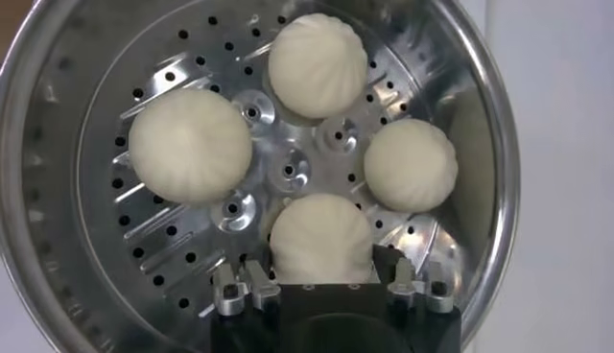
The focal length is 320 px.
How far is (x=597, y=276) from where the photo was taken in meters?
0.334

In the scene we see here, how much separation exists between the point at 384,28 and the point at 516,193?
6.49 inches

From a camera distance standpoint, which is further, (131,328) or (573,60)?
(573,60)

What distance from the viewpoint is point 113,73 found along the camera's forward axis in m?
0.207

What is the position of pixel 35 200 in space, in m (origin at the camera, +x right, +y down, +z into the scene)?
(-0.134, 0.009, 0.153)

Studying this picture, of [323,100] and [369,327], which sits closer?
[369,327]

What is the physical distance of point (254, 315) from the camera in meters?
0.145

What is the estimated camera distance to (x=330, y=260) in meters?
0.227

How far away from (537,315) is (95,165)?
480 millimetres

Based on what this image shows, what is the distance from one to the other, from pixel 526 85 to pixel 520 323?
1.044ft

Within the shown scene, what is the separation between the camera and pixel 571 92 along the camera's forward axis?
0.386m

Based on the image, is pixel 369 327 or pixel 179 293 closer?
pixel 369 327

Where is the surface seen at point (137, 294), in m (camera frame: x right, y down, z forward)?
(-0.111, 0.072, 0.202)

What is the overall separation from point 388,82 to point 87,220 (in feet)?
0.817

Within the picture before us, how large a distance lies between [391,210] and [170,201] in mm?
173

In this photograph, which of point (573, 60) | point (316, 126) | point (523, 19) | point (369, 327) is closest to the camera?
point (369, 327)

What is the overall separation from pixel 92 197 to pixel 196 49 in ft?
0.410

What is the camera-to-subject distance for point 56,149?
175 millimetres

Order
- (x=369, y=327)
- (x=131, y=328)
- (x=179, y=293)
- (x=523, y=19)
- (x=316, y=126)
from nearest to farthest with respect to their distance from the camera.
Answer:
(x=369, y=327), (x=131, y=328), (x=179, y=293), (x=316, y=126), (x=523, y=19)

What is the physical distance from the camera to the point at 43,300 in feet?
0.447

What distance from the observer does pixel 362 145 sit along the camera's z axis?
0.266 meters

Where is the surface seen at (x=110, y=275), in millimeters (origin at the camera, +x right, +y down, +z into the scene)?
(-124, 58, 196)

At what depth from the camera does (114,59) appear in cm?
20.5
